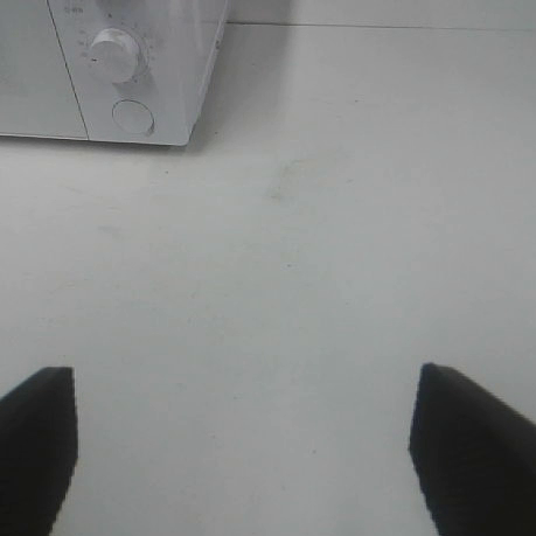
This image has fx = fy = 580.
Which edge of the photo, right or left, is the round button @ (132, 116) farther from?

Right

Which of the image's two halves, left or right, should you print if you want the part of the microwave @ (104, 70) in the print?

Left

